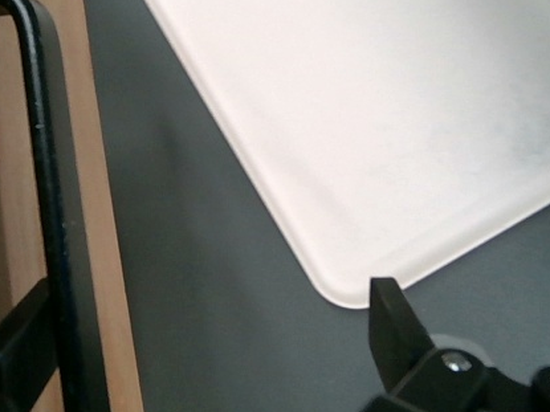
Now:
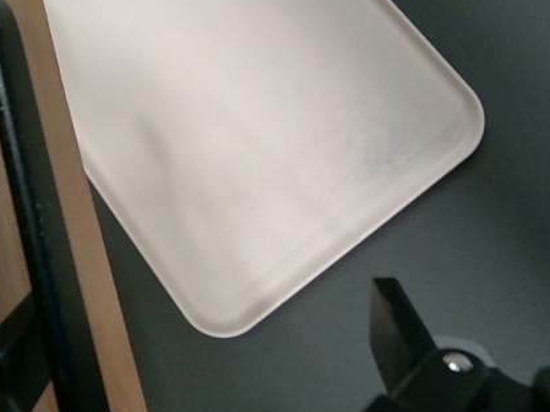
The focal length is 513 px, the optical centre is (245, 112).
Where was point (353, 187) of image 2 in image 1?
[499, 173]
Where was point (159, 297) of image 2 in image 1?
[284, 262]
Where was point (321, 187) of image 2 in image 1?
[465, 170]
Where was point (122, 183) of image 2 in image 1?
[256, 144]
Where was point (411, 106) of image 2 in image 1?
out of view
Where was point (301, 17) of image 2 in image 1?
out of view
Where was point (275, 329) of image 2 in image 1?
hidden
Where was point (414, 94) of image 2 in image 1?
out of view
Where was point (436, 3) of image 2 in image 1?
out of view
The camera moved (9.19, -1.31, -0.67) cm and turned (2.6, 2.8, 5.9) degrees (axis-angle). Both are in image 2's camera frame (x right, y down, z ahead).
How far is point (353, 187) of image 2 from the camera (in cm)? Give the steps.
Match in image 1: (499, 173)
Lens distortion: small
Without the rotation = (499, 173) rotated by (-2.6, -2.8, -5.9) degrees = (476, 170)
Disparity in x = 476 - 353 = 123 px
Pixels from centre = 476 - 245 = 231 px
Depth = (focal length * move right - pixels from centre * move ahead) / disparity = (513 * 9.19 - 231 * (-0.67)) / 123 = (4714.47 - (-154.77)) / 123 = 4869.24 / 123 = 39.6 cm
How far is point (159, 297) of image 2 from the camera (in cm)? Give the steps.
Match in image 1: (284, 262)
Lens distortion: small
Without the rotation = (284, 262) rotated by (-2.6, -2.8, -5.9) degrees = (276, 283)
Disparity in x = 276 - 159 = 117 px
Pixels from centre = 276 - 245 = 31 px
Depth = (focal length * move right - pixels from centre * move ahead) / disparity = (513 * 9.19 - 31 * (-0.67)) / 117 = (4714.47 - (-20.77)) / 117 = 4735.24 / 117 = 40.5 cm
